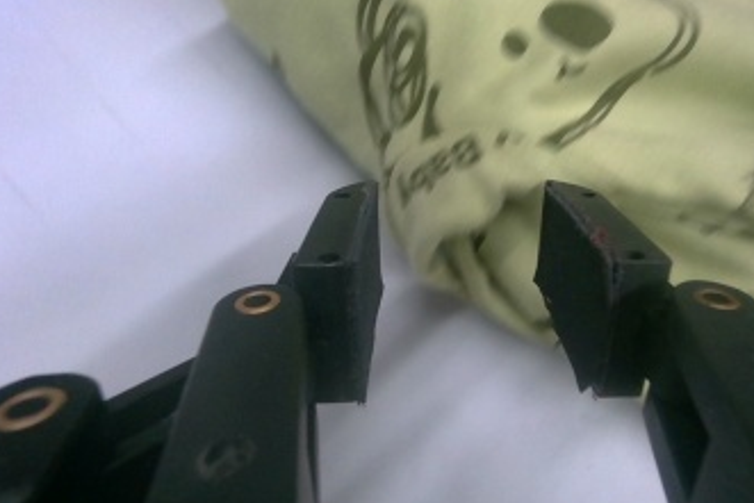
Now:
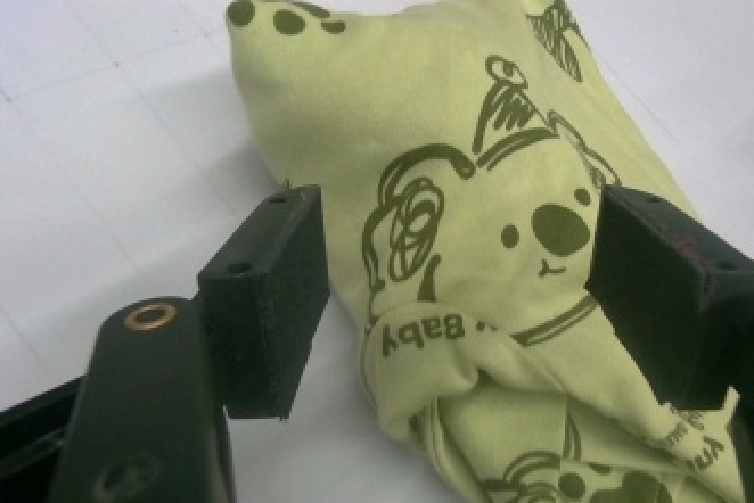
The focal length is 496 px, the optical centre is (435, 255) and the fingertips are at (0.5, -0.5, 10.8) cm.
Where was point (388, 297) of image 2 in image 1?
[396, 144]
